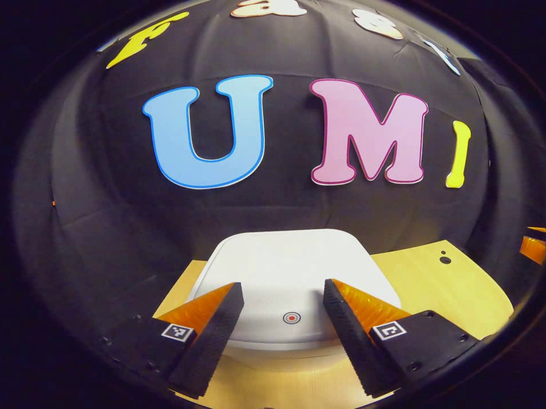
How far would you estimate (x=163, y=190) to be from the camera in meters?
0.45

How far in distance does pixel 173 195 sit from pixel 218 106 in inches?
11.58

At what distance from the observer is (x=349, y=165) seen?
16.36 inches

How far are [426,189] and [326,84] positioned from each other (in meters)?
0.47

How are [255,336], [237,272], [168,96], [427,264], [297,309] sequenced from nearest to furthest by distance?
[255,336]
[297,309]
[237,272]
[168,96]
[427,264]

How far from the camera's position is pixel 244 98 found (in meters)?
0.34

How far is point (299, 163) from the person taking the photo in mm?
422

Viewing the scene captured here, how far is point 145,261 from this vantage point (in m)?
0.60

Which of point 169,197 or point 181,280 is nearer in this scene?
point 169,197

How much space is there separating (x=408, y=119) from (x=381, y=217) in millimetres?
353

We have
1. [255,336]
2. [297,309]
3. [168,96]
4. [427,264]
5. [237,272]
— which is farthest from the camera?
[427,264]

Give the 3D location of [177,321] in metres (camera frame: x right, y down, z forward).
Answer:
(-0.059, 0.079, 0.076)

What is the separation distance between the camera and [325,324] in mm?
116

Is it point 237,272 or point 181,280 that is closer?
point 237,272

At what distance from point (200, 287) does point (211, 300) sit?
76 millimetres

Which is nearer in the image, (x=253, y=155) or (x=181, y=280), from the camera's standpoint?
(x=253, y=155)

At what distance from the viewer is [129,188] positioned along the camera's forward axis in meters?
0.45

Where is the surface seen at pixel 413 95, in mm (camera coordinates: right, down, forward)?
(379, -351, 296)

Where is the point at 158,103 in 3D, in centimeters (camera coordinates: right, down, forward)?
(-29.2, -29.0, 32.3)

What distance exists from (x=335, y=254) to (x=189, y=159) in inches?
15.57

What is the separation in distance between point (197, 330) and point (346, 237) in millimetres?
244

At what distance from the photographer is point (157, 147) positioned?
1.250ft

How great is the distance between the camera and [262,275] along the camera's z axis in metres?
0.19
